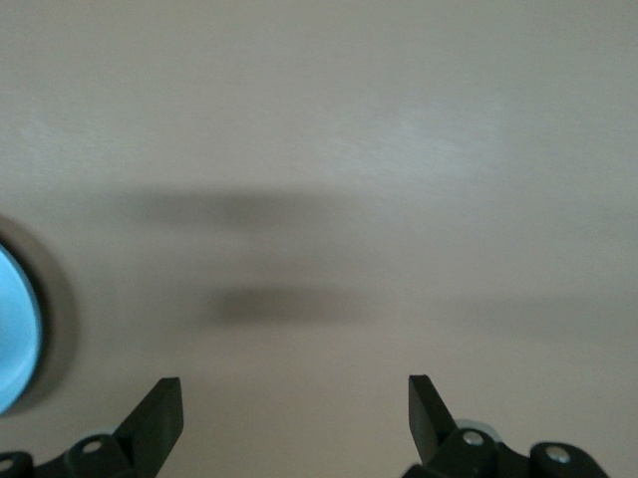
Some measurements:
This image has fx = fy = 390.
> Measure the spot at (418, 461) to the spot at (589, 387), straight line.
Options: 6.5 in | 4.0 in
6.5 in
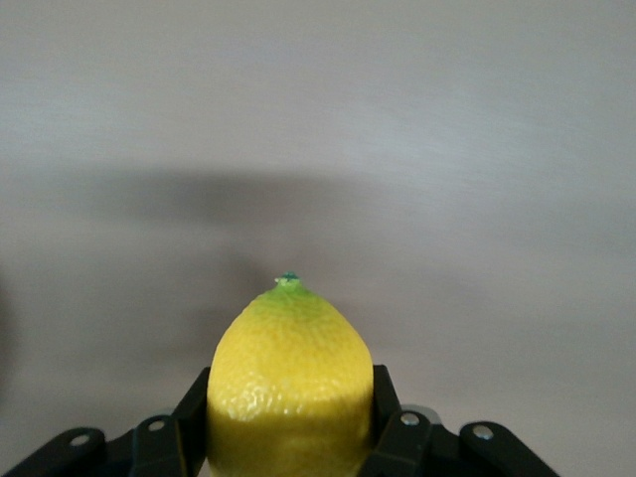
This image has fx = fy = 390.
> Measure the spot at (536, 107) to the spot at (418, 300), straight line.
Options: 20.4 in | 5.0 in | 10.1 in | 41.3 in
5.0 in
